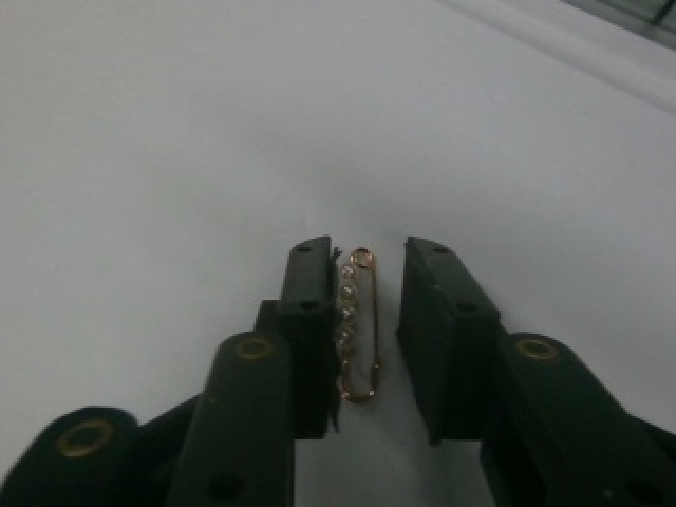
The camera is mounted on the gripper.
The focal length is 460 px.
- farther from camera: the small gold safety pin seen at <358, 322> or the surface at <415, 32>? Answer in a sentence.
- The surface at <415, 32> is further.
- Could you estimate how far the surface at <170, 229> is from the camera (centimetres)? Tell me briefly.
- 12.8cm.
- The surface at <313, 434> — depth (centimetres)? Tell me briefly.
- Estimated at 8.2cm.
